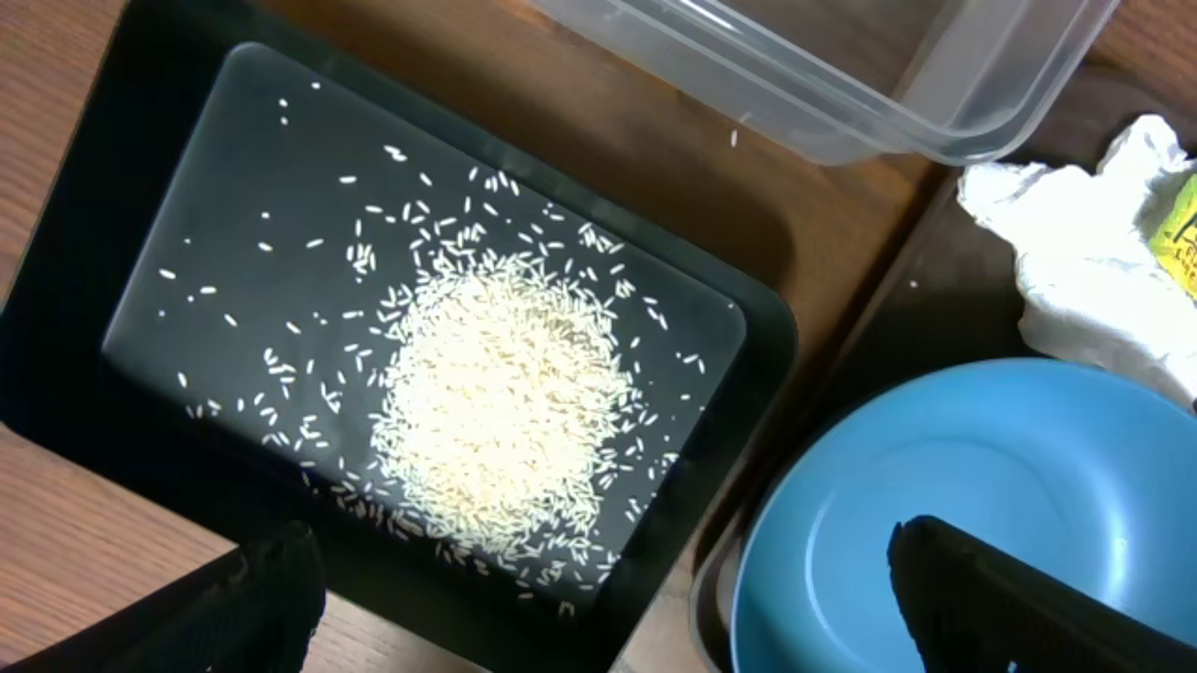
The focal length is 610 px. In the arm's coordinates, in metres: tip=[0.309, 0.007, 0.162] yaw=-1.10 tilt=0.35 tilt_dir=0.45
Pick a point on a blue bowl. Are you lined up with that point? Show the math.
Blue bowl: at (1029, 449)
Where the gripper would land: (598, 373)
Gap right in the image ~ 0.184 m
Gap up in the image ~ -0.030 m
Image right, in the arm's axes = (cos(yaw), sin(yaw)) = (cos(-1.10), sin(-1.10)) = (0.454, -0.891)
Image up, in the arm's axes = (-sin(yaw), cos(yaw)) = (0.891, 0.454)
Move = gap right * image right + gap up * image up = 0.184 * (0.454, -0.891) + (-0.030) * (0.891, 0.454) = (0.057, -0.178) m
New position = tip + move = (0.309, 0.007) + (0.057, -0.178) = (0.366, -0.171) m
Length of the move = sqrt(0.057**2 + (-0.178)**2) = 0.187 m
Lined up (within 0.02 m)? 0.187 >= 0.02, so no
